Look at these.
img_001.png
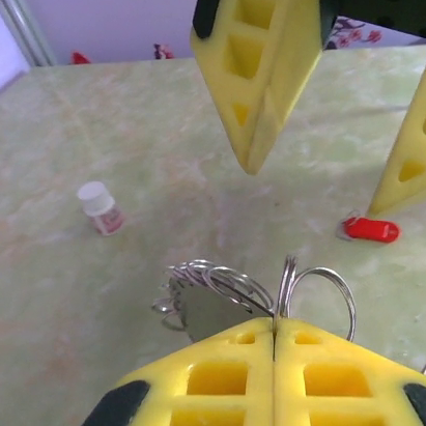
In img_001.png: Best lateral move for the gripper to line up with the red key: right.
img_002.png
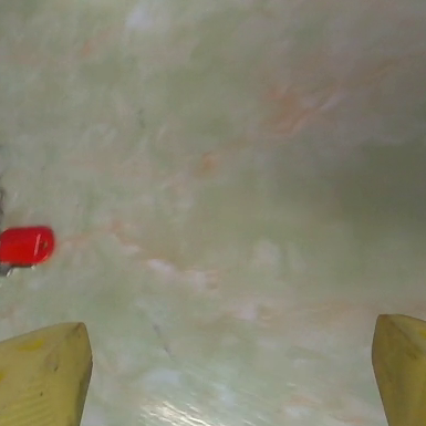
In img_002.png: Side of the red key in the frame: left.
